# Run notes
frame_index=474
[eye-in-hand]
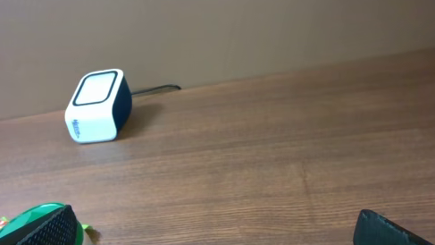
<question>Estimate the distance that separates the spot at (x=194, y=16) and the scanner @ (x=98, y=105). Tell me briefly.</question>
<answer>About 0.245m.</answer>
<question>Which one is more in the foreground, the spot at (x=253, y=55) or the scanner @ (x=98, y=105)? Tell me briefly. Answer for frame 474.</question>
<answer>The scanner @ (x=98, y=105), it seems.</answer>
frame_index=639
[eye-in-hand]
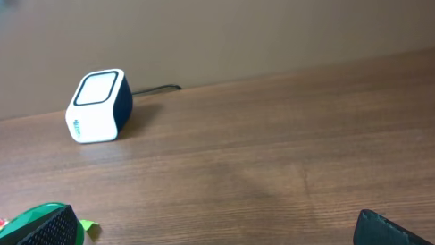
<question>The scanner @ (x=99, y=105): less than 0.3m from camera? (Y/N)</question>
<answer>N.</answer>
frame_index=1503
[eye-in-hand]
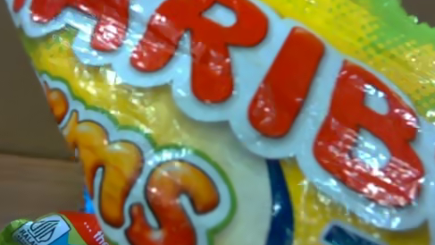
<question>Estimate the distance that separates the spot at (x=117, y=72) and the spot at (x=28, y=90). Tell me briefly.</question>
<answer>Close to 0.267m.</answer>
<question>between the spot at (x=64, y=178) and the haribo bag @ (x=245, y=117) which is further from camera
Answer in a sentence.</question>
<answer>The spot at (x=64, y=178), it's more distant.</answer>
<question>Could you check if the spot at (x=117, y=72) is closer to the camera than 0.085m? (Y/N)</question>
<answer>Y.</answer>
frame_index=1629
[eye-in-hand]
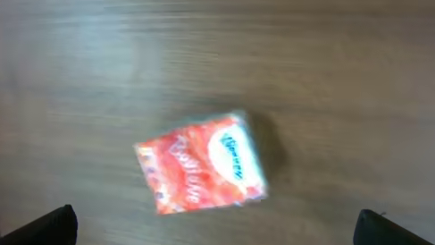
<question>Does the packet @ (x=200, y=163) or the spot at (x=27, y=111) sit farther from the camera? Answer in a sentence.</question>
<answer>I think the spot at (x=27, y=111).</answer>
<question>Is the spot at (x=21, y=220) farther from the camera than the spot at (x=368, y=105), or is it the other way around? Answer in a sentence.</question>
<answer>The spot at (x=21, y=220) is the farther one.</answer>
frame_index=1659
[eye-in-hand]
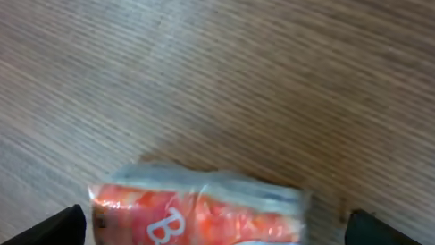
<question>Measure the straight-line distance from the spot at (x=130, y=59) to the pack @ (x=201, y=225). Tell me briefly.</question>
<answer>Around 0.072m.</answer>
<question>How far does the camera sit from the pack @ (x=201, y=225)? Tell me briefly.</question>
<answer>0.086m from the camera.</answer>
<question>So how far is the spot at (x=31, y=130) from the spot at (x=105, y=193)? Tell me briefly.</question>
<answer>0.075m or so.</answer>
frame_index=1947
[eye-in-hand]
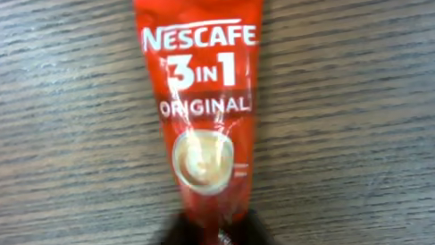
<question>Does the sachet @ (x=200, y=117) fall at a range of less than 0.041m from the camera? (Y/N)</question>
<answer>N.</answer>
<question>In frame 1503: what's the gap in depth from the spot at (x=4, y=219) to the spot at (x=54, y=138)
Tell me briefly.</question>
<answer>About 0.046m further away.</answer>
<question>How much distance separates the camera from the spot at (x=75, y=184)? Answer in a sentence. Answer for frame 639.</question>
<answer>I'd estimate 0.411m.</answer>
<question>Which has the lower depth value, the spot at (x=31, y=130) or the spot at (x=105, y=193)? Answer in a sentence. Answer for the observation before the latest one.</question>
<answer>The nearer one is the spot at (x=105, y=193).</answer>
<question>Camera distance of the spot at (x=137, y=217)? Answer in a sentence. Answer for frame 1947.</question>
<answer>It's roughly 0.099m from the lens.</answer>
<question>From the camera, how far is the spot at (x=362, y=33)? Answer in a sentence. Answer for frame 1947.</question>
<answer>I'd estimate 0.083m.</answer>
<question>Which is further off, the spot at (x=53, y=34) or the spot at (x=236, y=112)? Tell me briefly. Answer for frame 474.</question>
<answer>The spot at (x=53, y=34).</answer>
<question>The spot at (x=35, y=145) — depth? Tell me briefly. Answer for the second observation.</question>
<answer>About 0.540m.</answer>
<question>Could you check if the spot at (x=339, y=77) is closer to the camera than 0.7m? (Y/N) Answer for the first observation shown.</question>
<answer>Y.</answer>
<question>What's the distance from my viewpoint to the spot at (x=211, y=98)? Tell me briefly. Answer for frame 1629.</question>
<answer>0.201m from the camera.</answer>
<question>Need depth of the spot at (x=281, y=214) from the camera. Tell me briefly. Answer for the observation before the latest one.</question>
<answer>Maybe 0.082m.</answer>
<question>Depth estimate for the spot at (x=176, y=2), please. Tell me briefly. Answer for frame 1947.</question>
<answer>Roughly 0.072m from the viewpoint.</answer>
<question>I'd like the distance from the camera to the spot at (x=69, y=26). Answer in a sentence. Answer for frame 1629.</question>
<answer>I'd say 0.219m.</answer>
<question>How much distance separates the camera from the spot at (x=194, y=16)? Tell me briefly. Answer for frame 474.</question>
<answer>Approximately 0.551m.</answer>
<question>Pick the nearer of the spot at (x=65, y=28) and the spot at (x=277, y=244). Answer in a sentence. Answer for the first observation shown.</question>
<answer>Pretty sure it's the spot at (x=277, y=244).</answer>
